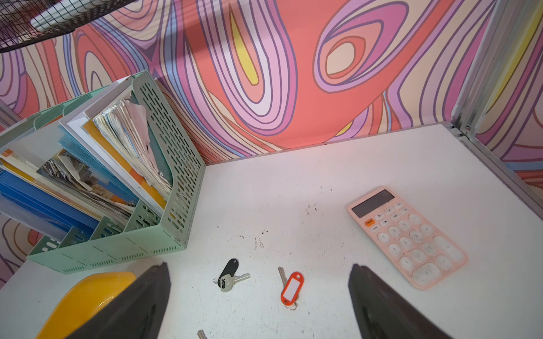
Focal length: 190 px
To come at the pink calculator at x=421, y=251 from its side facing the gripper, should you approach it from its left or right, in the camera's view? left
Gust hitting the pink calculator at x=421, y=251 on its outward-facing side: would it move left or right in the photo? left
